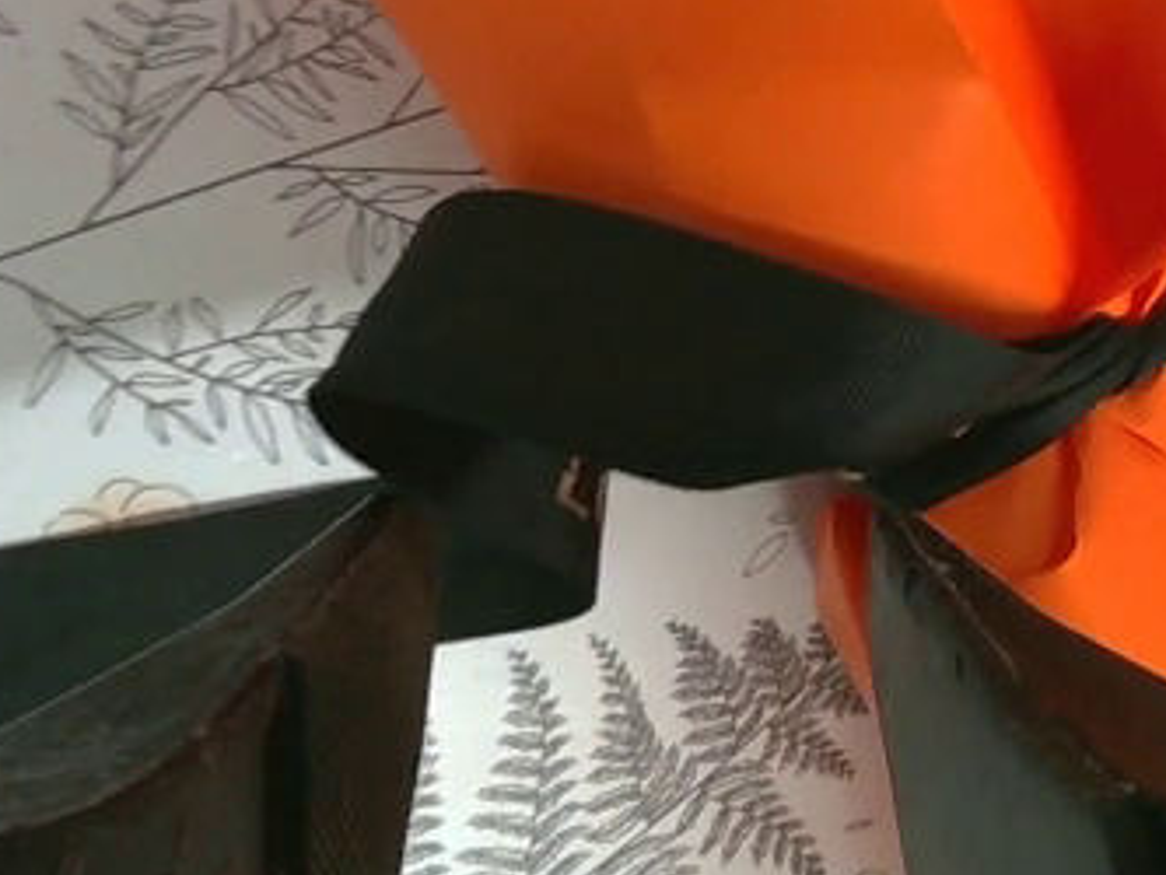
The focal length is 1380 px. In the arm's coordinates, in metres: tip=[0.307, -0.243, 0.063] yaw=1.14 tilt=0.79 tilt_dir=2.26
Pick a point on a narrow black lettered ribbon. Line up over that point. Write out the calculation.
Narrow black lettered ribbon: at (551, 344)
Where the gripper would land: (603, 498)
Offset right in the picture ≈ -0.012 m
Offset up in the picture ≈ 0.022 m
Picture right, in the arm's axes = (cos(yaw), sin(yaw)) = (cos(1.14), sin(1.14)) = (0.418, 0.909)
Picture up, in the arm's axes = (-sin(yaw), cos(yaw)) = (-0.909, 0.418)
Move = offset right × picture right + offset up × picture up = -0.012 × (0.418, 0.909) + 0.022 × (-0.909, 0.418) = (-0.025, -0.002) m
Target = tip + move = (0.307, -0.243) + (-0.025, -0.002) = (0.282, -0.245) m
Distance to move = √((-0.025)² + (-0.002)²) = 0.025 m
Lined up to begin with (within 0.02 m)? 0.025 ≥ 0.02, so no
